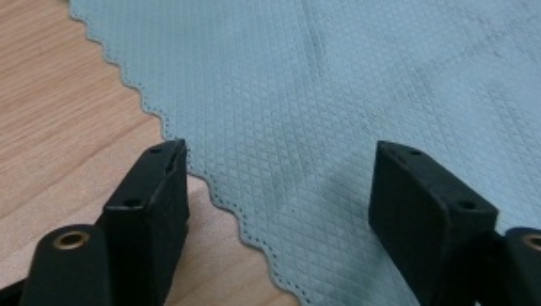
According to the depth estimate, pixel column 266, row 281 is 3.9 inches from the camera.
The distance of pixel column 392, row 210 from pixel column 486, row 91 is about 3.0 inches.
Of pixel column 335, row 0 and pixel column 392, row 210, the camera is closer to pixel column 392, row 210.
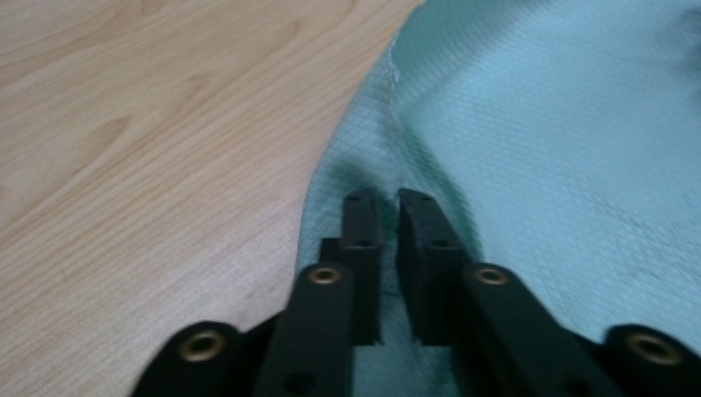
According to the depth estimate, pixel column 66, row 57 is 6.2 inches from the camera.
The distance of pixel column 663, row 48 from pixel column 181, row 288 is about 8.2 inches.
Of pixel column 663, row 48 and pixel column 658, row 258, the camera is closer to pixel column 658, row 258.
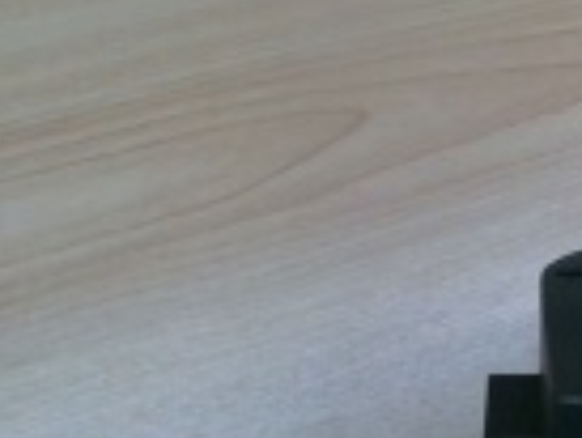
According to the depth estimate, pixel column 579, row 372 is 3.2 inches from the camera.
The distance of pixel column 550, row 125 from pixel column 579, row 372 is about 4.4 inches.
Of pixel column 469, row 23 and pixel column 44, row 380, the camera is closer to pixel column 44, row 380.
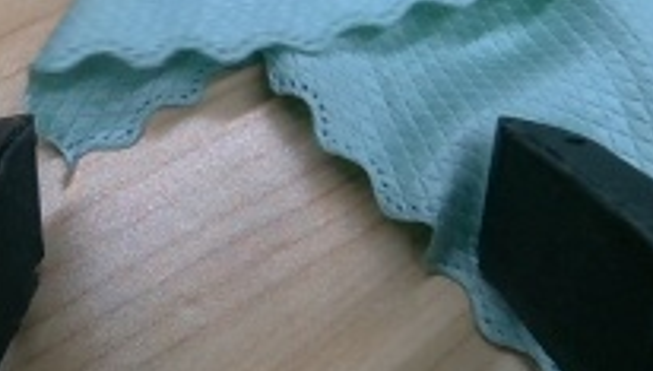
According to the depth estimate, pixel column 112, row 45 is 3.8 inches from the camera.
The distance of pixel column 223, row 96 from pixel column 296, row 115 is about 0.5 inches.
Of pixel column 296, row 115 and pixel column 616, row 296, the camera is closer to pixel column 616, row 296.
